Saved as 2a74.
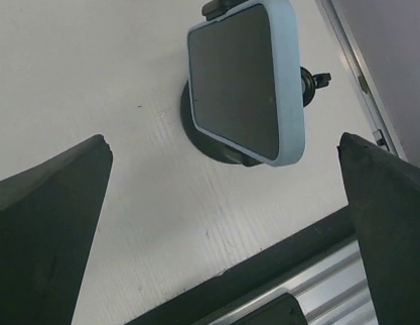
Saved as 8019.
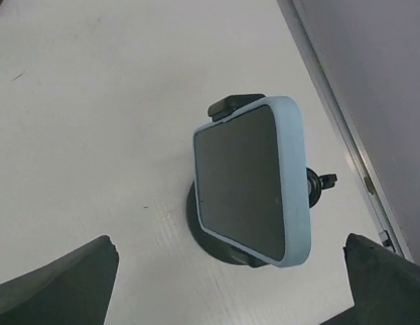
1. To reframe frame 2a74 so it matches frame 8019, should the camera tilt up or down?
up
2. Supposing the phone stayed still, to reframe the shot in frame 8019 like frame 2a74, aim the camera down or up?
down
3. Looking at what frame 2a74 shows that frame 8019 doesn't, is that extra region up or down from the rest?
down
